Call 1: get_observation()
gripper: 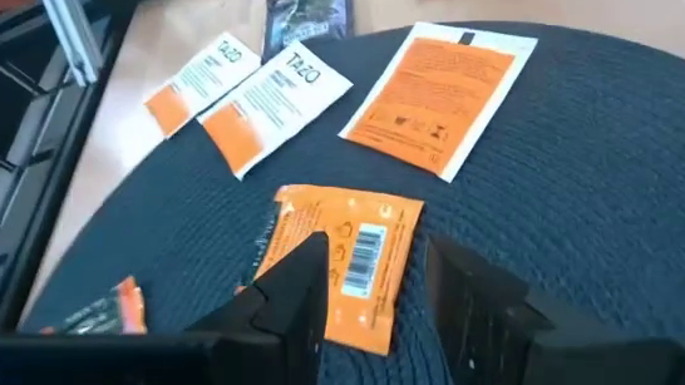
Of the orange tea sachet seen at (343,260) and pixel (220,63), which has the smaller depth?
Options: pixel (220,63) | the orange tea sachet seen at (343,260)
the orange tea sachet seen at (343,260)

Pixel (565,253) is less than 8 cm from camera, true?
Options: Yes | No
No

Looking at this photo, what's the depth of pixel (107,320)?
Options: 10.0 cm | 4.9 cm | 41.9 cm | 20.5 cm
20.5 cm

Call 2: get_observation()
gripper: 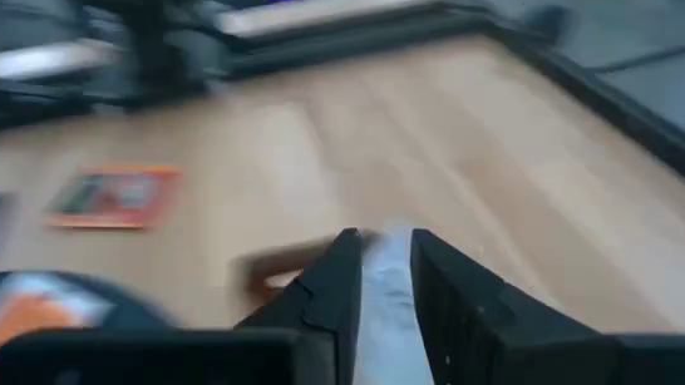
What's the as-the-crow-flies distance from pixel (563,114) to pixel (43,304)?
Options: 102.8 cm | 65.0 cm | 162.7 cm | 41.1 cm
41.1 cm

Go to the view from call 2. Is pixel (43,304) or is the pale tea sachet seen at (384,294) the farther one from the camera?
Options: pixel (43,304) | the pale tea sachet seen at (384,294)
pixel (43,304)

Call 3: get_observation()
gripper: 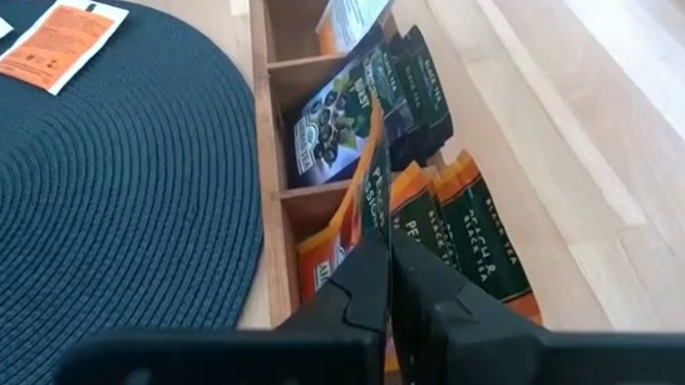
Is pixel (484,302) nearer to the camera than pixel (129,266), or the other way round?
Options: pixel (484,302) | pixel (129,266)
pixel (484,302)

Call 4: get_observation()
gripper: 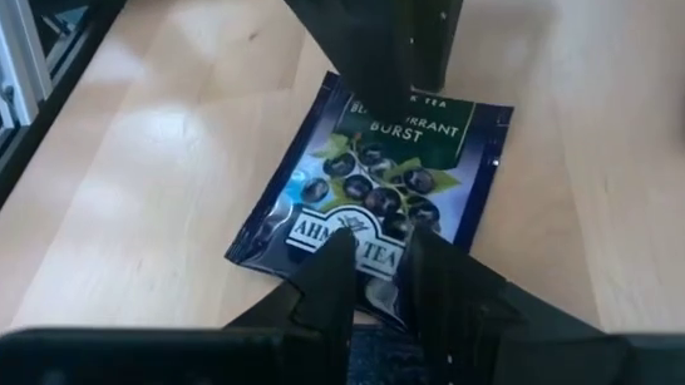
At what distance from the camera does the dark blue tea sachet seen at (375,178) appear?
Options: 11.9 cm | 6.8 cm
11.9 cm

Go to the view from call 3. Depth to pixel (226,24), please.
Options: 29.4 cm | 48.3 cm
29.4 cm

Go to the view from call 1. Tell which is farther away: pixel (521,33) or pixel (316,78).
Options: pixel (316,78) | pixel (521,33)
pixel (316,78)

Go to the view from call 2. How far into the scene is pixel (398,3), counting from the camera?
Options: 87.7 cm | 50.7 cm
50.7 cm

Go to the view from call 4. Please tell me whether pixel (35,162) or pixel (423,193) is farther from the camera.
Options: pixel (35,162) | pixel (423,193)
pixel (35,162)

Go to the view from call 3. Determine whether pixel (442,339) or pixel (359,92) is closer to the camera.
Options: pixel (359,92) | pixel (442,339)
pixel (442,339)

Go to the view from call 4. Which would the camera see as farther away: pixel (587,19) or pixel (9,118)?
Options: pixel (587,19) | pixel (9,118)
pixel (9,118)

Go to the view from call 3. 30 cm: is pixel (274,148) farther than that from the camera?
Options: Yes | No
No

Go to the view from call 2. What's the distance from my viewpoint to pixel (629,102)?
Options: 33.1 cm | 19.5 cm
33.1 cm

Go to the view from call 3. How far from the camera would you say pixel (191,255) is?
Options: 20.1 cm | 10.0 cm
20.1 cm

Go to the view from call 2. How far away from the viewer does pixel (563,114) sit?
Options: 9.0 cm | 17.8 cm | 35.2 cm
35.2 cm

